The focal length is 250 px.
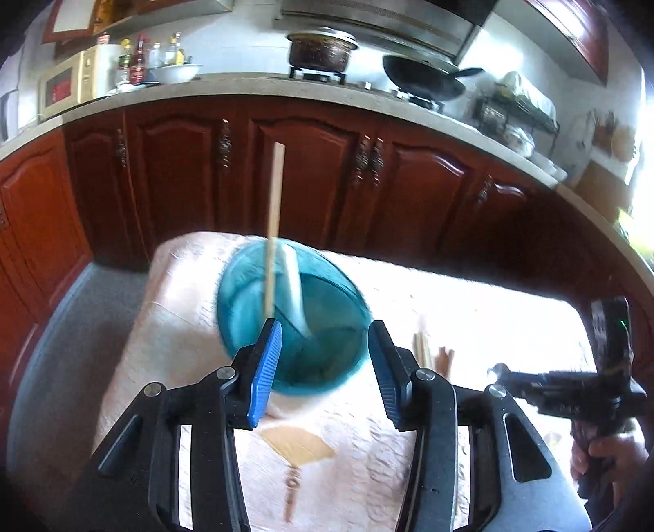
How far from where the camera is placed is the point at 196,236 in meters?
0.34

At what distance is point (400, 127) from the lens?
0.60 m

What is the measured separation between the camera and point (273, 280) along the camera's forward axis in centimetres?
20.5

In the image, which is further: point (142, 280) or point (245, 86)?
point (142, 280)

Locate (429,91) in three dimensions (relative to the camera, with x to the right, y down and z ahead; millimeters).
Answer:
(370, -617, 664)

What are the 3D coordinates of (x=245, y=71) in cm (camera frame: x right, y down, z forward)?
(-36.6, -92.7, 88.1)

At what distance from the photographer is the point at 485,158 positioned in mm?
639

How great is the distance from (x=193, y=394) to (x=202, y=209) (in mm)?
811

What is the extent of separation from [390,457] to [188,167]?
84.1 centimetres

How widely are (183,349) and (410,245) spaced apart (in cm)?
80.4

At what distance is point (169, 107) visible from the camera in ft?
1.71

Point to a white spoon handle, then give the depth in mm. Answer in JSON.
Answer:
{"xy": [295, 287], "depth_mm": 218}

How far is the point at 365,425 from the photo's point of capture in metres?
0.23

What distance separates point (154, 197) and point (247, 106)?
1.498 feet

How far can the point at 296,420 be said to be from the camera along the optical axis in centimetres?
22.2

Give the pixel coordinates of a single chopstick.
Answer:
(273, 229)

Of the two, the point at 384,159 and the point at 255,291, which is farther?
the point at 384,159

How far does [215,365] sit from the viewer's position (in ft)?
0.80

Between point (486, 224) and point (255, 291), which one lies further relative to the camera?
point (486, 224)
